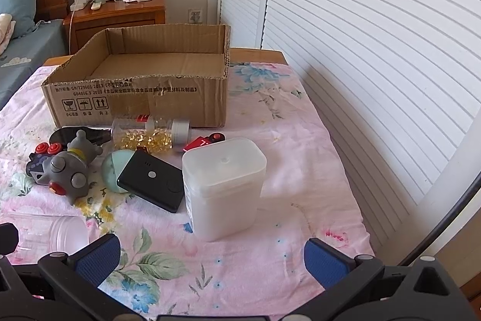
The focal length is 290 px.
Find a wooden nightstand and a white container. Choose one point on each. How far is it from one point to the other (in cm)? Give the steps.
Wooden nightstand: at (112, 15), depth: about 107.7 cm
White container: at (223, 174), depth: about 21.9 cm
Offset across the image: about 83.6 cm
Depth offset = 107.7 - 21.9 = 85.8 cm
Distance = sqrt(offset across the image^2 + depth offset^2) = sqrt(83.6^2 + 85.8^2) = 119.8 cm
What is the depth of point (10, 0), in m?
0.88
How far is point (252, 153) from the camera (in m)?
0.23
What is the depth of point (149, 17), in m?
1.13
